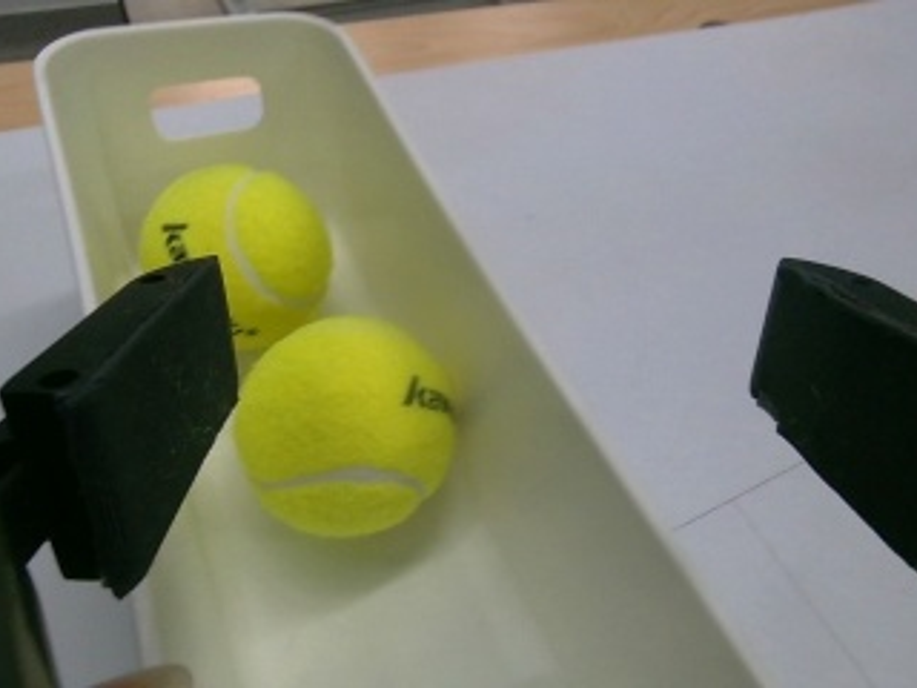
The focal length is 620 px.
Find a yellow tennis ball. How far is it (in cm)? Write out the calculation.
Location: (342, 431)
Endpoints: (266, 507), (422, 351)
Size in the image = √((422 − 266)² + (507 − 351)²) = 221 px
Physical size ≈ 6.4 cm
Distance = focal length × physical size / size in the image = 620 × 6.4 / 221 = 18.0 cm
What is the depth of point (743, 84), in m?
0.42
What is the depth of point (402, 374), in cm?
17.7
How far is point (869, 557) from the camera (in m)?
0.23
